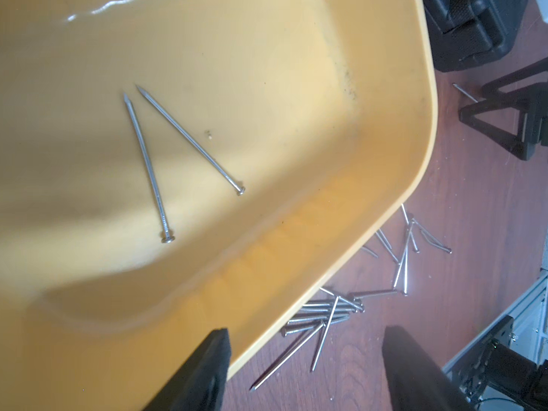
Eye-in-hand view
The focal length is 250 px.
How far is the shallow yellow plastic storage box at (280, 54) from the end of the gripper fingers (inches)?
About 6.1 inches
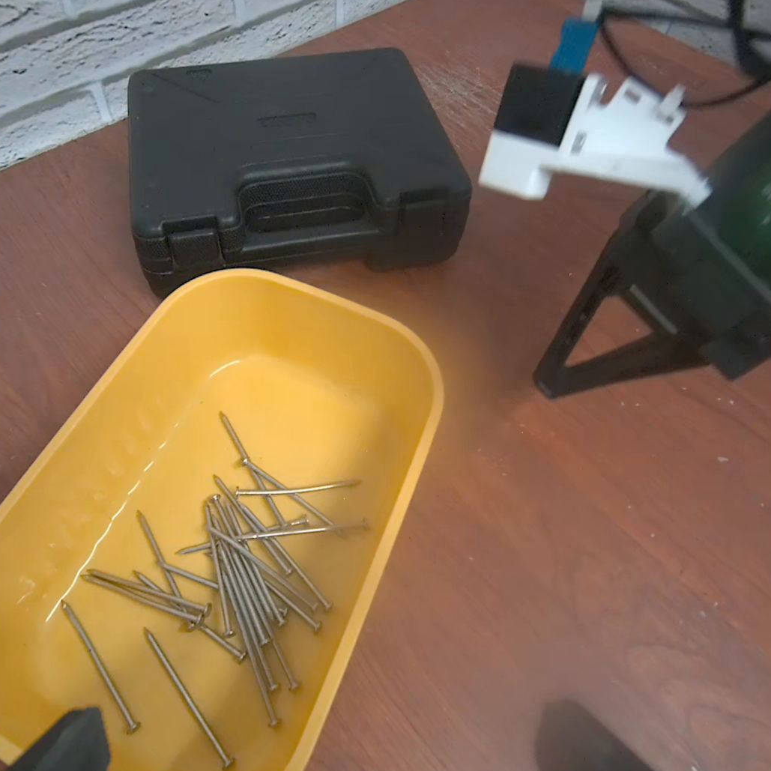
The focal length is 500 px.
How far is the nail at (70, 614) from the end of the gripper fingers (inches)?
About 8.6 inches
